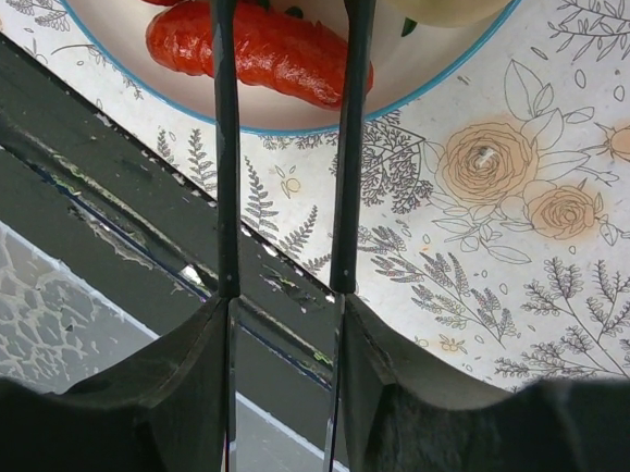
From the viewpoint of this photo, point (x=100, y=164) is 0.261 m away.
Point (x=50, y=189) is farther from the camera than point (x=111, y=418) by 0.231 m.
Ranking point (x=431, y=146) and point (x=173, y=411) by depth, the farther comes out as point (x=431, y=146).
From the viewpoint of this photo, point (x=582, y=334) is 0.247 m away.
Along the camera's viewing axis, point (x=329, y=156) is 0.227 m out.
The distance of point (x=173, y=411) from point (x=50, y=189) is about 0.258 m.
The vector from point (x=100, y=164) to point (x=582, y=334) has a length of 0.275 m.
